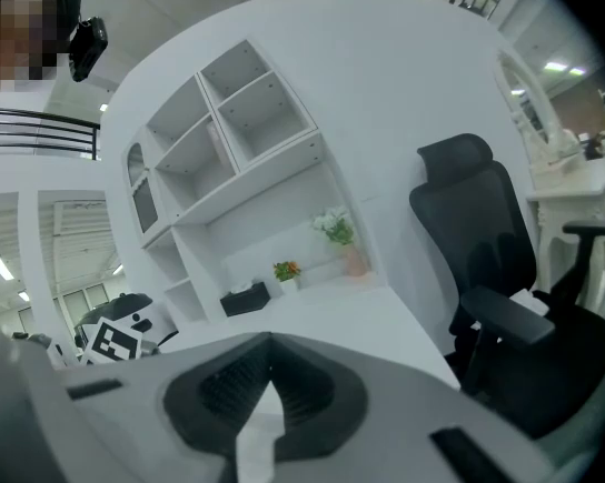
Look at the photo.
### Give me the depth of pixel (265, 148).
71.9 centimetres

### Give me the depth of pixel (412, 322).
29.2 centimetres

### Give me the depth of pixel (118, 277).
272.9 centimetres

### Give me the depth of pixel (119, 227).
101.5 centimetres

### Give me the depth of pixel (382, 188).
68.0 centimetres

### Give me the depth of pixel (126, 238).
100.6 centimetres

